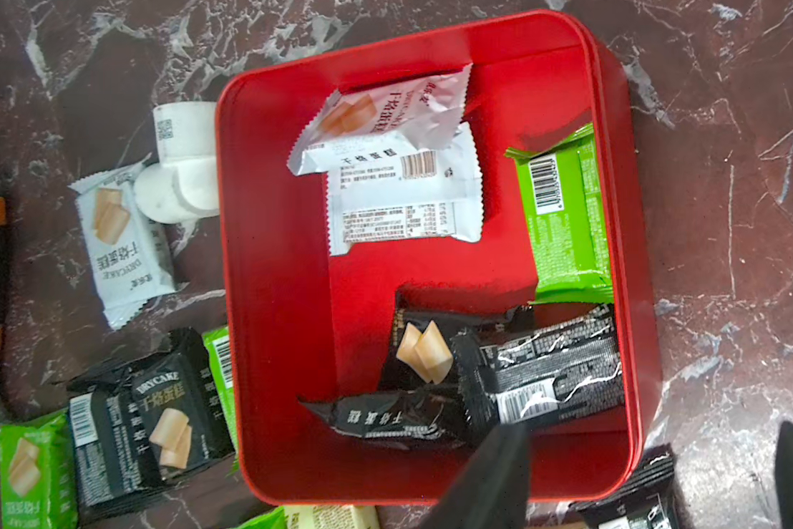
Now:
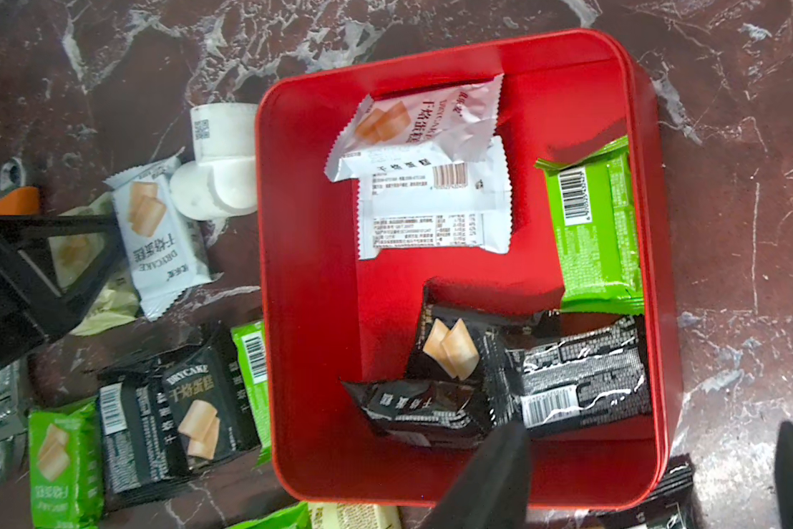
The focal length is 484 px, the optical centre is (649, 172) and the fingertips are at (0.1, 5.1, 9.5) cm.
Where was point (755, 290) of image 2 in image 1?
[732, 275]
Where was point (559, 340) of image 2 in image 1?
[532, 333]
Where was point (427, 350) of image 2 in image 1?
[400, 356]
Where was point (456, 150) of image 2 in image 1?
[421, 139]
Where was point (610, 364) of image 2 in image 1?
[587, 356]
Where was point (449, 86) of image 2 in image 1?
[417, 77]
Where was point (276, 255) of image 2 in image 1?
[241, 254]
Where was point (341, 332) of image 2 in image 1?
[312, 332]
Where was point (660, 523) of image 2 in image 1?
[641, 515]
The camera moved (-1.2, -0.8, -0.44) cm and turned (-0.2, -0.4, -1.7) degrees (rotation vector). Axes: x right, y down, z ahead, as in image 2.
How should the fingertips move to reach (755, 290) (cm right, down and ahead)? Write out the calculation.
Match in image 1: (732, 275)
Lens distortion: small
With the camera's turn undone = (732, 275) rotated by (0.2, 0.4, 1.7) degrees = (732, 276)
Shift in x = 732 - 755 = -23 px
Pixels from centre = 732 - 649 = 83 px
Depth = (focal length * move right - pixels from centre * move ahead) / shift = (484 * (-1.2) - 83 * (-0.44)) / (-23) = (-580.8 - (-36.52)) / (-23) = -544.28 / (-23) = 23.7 cm
Right of the camera: about 5.2 cm
Down from the camera: about 5.4 cm
Offset = (right, down, depth) - fingertips = (5.2, 5.4, 23.7) - (0.1, 5.1, 9.5) = (5.1, 0.3, 14.2) cm
Is that point where the fingertips would close? no
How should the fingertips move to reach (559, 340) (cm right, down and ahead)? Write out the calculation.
Match in image 1: (532, 333)
Lens distortion: small
With the camera's turn undone = (532, 333) rotated by (0.2, 0.4, 1.7) degrees = (531, 327)
Shift in x = 531 - 559 = -28 px
Pixels from centre = 531 - 649 = -118 px
Depth = (focal length * move right - pixels from centre * move ahead) / shift = (484 * (-1.2) - (-118) * (-0.44)) / (-28) = (-580.8 - 51.92) / (-28) = -632.72 / (-28) = 22.6 cm
Right of the camera: about -4.2 cm
Down from the camera: about 7.3 cm
Offset = (right, down, depth) - fingertips = (-4.2, 7.3, 22.6) - (0.1, 5.1, 9.5) = (-4.3, 2.2, 13.1) cm
Is that point where the fingertips would close? no
